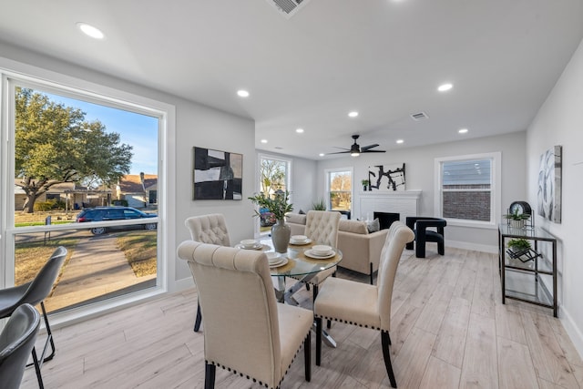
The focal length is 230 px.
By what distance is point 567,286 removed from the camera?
87.2 inches

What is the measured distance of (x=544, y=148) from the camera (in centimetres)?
306

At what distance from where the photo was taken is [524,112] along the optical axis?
3457 mm

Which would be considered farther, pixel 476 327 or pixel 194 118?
pixel 194 118

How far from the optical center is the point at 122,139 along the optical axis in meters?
2.66

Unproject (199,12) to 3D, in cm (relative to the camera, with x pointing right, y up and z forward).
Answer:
(-65, 127, 160)

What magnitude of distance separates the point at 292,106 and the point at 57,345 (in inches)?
139

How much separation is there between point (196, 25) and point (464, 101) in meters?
3.29

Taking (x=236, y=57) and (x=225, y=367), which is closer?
(x=225, y=367)

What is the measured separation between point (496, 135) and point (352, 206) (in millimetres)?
3777

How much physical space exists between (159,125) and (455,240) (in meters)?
6.34

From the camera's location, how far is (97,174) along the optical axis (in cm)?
250

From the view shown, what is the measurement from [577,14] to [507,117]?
2609 millimetres

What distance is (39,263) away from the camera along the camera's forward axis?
2209 mm

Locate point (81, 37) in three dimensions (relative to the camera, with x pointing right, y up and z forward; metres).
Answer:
(-1.71, 1.28, 1.87)

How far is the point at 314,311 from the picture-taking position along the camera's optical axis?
179 cm

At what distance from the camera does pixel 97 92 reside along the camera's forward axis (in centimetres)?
237

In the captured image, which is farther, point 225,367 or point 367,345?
point 367,345

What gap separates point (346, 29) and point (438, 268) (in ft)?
12.9

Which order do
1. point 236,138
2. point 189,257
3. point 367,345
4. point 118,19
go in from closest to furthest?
1. point 189,257
2. point 118,19
3. point 367,345
4. point 236,138

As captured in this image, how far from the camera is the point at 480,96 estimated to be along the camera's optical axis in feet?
9.45

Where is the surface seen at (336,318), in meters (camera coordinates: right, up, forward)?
(0.33, -0.92, 1.70)

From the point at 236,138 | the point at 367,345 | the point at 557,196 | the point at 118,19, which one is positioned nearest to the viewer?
the point at 118,19
